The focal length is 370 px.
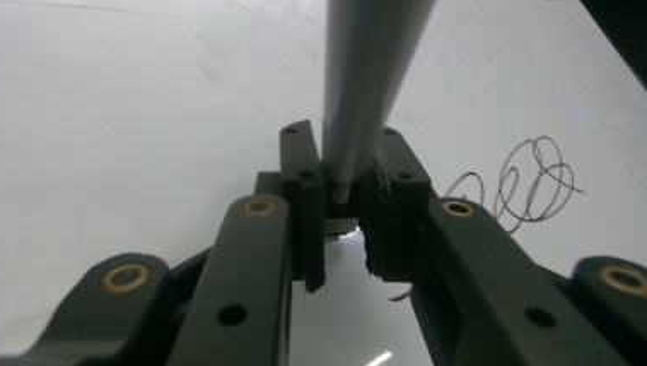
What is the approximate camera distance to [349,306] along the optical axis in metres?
0.112

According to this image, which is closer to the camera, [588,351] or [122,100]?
[588,351]

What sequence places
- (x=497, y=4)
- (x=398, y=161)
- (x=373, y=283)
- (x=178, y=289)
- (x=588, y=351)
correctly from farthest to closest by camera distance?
(x=497, y=4)
(x=373, y=283)
(x=398, y=161)
(x=178, y=289)
(x=588, y=351)

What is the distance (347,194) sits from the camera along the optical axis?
3.86 inches

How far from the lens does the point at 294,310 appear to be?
104mm

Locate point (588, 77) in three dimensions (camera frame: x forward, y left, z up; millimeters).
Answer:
(233, -163, 65)

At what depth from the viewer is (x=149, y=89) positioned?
0.372ft

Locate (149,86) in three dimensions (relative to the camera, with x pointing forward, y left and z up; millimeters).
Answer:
(114, 54, 30)

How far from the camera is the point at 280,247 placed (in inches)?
2.60

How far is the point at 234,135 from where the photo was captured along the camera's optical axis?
4.69 inches

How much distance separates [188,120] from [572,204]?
0.172m

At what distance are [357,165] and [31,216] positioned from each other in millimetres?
81

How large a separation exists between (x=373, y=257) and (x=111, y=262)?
0.187 ft

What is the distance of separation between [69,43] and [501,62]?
0.637 feet

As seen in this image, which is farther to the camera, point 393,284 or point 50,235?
point 393,284

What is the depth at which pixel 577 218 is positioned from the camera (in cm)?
17.3

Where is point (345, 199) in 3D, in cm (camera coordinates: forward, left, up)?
(9.9, -0.6, -0.4)

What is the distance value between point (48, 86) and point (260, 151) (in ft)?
0.204

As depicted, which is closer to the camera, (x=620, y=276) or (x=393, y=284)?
(x=620, y=276)

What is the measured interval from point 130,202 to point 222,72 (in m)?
0.054

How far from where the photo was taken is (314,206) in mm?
84

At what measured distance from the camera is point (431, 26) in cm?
18.7

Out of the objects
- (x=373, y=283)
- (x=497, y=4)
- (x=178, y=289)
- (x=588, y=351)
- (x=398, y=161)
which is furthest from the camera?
(x=497, y=4)
